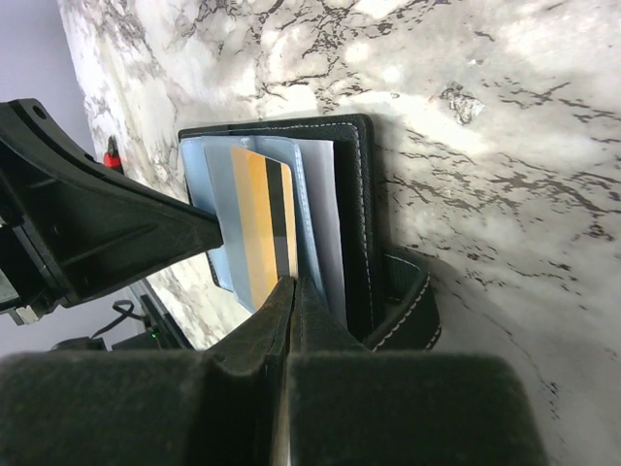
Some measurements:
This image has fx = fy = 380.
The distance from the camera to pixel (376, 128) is 11.6 cm.
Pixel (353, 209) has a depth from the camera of 12.0 cm.
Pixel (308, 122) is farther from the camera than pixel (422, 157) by 2.4 cm.
